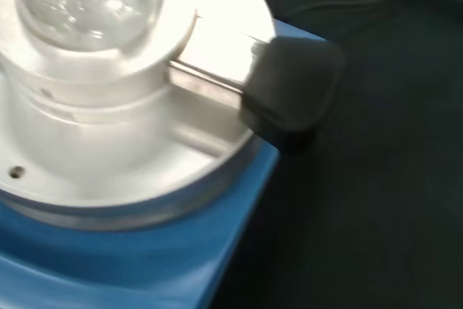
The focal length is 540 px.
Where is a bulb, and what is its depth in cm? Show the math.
Position in the image: (75, 18)
Endpoints: (22, 19), (153, 19)
Span in the image = 153 - 22 = 131 px
Actual span ≈ 4.6 cm
Distance from the camera = focal length × actual span / span in the image = 540 × 4.6 / 131 = 19.0 cm
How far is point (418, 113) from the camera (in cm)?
33.1
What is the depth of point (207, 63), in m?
0.196
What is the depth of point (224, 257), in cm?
23.0
